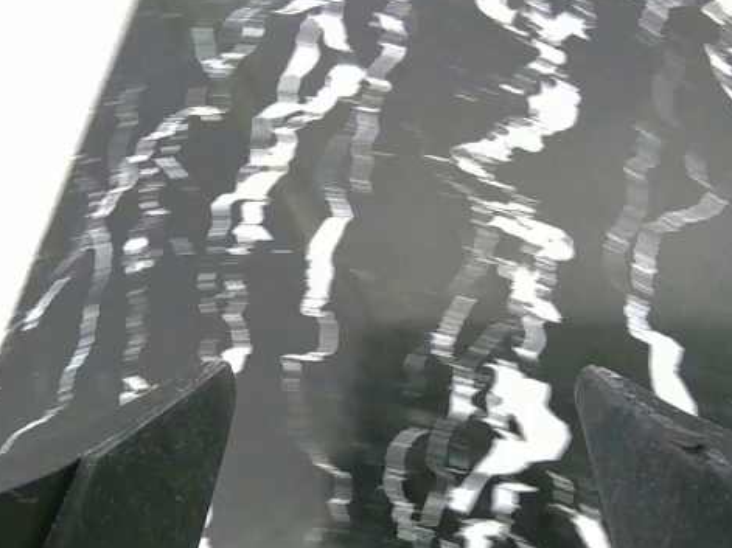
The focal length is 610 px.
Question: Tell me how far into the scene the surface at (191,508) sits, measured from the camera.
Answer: around 5 inches

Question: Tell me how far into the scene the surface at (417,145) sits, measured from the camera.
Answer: around 11 inches

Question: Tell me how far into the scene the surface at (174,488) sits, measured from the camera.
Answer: around 5 inches

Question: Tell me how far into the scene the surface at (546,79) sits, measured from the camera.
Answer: around 11 inches

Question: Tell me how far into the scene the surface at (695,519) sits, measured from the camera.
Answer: around 3 inches

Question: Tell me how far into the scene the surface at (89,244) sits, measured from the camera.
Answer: around 12 inches

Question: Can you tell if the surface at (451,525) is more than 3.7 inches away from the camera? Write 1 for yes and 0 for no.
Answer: 1

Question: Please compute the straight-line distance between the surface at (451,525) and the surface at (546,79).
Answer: around 8 inches

